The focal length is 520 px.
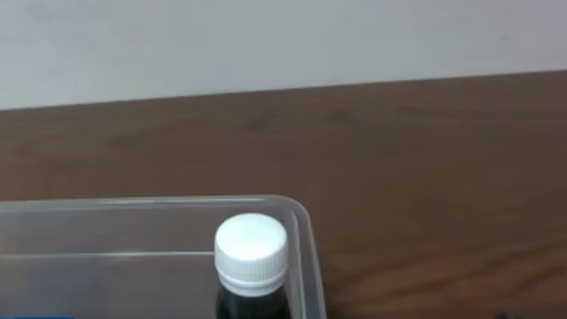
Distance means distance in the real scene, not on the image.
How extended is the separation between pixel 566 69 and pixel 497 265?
0.378 metres

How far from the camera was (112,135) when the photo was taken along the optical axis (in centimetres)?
51.6

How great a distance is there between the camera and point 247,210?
25.0 centimetres

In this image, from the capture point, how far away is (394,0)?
56.5cm

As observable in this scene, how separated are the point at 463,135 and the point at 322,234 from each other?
20.2cm

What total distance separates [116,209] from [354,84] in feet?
1.338

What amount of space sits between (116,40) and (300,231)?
415 mm

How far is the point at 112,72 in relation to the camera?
0.575 m

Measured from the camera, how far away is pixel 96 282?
0.912 ft

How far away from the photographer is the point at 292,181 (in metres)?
0.441

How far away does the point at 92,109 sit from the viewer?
0.572 metres

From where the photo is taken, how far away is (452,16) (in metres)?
0.583

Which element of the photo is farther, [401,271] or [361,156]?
[361,156]

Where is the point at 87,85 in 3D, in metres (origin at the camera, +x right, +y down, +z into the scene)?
(-0.228, -0.085, 0.581)

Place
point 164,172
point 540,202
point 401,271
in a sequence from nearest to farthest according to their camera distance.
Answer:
point 401,271
point 540,202
point 164,172

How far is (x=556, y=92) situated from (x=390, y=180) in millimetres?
263

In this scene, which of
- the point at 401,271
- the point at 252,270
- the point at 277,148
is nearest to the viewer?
the point at 252,270

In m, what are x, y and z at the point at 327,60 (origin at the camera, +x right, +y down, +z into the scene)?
(0.047, -0.111, 0.589)

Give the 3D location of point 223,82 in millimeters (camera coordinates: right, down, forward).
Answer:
(-69, -87, 589)

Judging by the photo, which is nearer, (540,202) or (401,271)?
(401,271)

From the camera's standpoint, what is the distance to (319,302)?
7.54 inches

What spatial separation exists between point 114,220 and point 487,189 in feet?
0.981

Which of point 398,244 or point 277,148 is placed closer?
point 398,244
